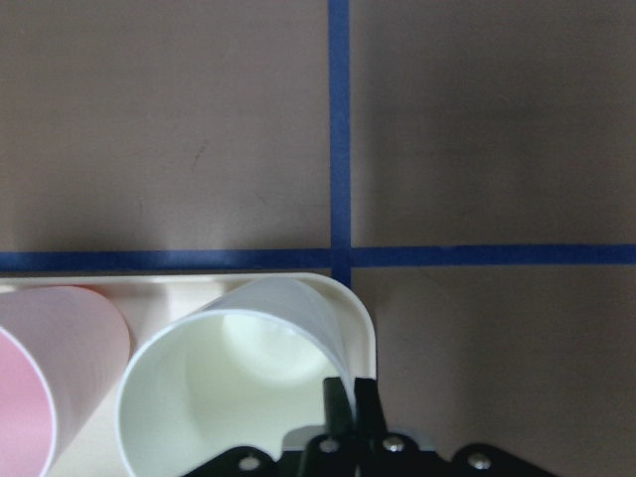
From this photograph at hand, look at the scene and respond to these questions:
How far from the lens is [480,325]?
0.232m

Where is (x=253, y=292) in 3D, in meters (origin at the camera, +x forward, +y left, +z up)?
(0.184, 0.027, -0.021)

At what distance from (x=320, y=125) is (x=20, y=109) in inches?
5.81

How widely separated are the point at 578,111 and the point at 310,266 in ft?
0.489

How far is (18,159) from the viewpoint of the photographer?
0.749 ft

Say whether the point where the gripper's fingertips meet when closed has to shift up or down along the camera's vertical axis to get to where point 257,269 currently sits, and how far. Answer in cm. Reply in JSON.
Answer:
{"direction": "up", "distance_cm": 4.3}

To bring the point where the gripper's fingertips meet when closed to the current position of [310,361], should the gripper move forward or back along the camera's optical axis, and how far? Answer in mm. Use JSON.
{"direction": "forward", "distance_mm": 66}

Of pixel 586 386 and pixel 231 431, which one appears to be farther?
pixel 586 386

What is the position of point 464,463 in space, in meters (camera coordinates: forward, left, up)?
(0.106, -0.033, -0.051)

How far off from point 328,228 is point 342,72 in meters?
0.075

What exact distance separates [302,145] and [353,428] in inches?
5.51

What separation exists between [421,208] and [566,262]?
0.252 ft

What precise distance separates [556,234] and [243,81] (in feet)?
0.555

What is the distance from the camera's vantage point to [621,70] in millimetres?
217

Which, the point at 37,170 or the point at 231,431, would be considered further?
the point at 37,170

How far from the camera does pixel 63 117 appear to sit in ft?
0.740

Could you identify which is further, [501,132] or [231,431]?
[501,132]

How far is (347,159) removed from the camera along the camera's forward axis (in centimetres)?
22.5

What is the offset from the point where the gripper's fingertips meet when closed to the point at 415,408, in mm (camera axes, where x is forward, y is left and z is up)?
(77, -37, -29)

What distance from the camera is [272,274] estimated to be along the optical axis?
0.227 metres

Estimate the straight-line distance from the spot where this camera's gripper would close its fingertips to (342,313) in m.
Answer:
0.069

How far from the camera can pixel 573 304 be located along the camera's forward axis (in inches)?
9.03

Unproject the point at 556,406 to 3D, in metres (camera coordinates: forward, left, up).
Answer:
(0.235, -0.121, -0.085)

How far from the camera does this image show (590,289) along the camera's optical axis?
0.229m

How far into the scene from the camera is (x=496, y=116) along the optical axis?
8.70 inches
